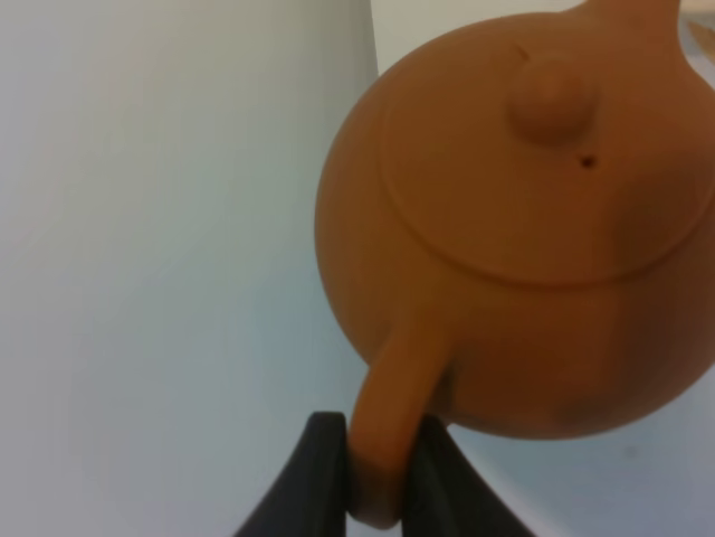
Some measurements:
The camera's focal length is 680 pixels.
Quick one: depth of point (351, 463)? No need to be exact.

~10 cm

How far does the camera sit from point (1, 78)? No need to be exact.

~36 cm

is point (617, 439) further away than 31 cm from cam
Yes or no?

no

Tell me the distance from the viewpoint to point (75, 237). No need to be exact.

~34 cm

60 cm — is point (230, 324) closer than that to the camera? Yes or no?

yes

